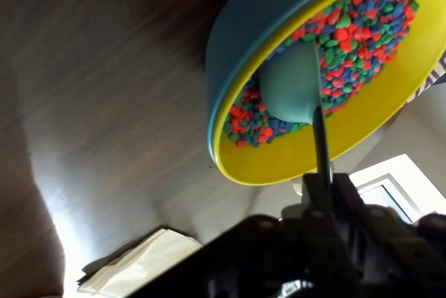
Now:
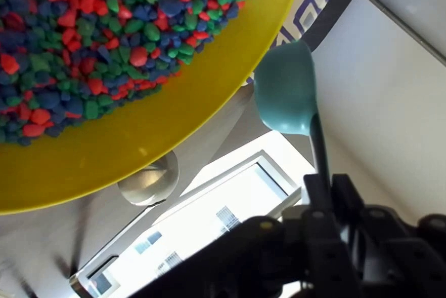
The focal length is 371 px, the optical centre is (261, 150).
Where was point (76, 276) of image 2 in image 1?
hidden
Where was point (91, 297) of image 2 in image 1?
hidden
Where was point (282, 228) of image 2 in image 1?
on the gripper
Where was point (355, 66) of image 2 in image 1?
out of view
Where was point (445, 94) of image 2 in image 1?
out of view
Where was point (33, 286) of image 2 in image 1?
hidden
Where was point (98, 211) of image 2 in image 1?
[257, 204]
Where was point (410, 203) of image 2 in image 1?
out of view
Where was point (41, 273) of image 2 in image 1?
hidden
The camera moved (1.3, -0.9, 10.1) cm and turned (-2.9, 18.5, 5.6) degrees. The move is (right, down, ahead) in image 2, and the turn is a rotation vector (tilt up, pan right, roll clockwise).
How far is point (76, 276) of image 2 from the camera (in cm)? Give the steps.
Same point in image 1: hidden, so can't triangulate
Estimated depth ~ 55.2 cm
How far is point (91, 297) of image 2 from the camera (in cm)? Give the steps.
Same point in image 1: hidden, so can't triangulate
Estimated depth ~ 53.6 cm
